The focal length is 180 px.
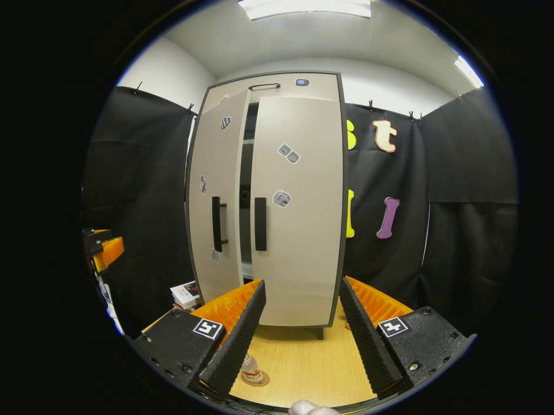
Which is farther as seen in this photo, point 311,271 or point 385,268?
point 385,268

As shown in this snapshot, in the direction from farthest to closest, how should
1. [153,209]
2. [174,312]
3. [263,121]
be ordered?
[153,209], [263,121], [174,312]

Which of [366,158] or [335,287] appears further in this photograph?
[366,158]

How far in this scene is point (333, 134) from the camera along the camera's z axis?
42.6 cm

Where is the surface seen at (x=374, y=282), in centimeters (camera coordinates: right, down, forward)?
(64.5, 56.7, 92.8)

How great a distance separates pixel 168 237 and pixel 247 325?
3.582 ft

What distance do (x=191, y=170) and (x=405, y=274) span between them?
55.09 inches

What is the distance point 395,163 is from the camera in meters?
0.891

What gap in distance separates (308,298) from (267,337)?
310mm

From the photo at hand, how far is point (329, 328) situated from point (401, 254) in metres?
0.753

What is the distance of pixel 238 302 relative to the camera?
0.343 feet

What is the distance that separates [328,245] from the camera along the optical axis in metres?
0.446

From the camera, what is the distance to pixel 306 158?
1.422ft

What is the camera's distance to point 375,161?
3.005 feet

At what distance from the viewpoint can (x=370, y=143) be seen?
0.917 m

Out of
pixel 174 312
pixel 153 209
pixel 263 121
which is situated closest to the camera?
pixel 174 312

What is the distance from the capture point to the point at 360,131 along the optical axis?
92.5cm

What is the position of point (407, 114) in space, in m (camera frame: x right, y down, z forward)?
(0.980, -0.896, 0.842)

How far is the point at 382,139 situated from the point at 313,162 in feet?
2.777

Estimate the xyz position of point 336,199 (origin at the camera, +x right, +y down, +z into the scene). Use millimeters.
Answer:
(154, -25, 439)

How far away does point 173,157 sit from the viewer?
3.196 feet

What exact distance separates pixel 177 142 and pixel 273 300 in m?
1.226

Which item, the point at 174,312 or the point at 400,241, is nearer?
the point at 174,312
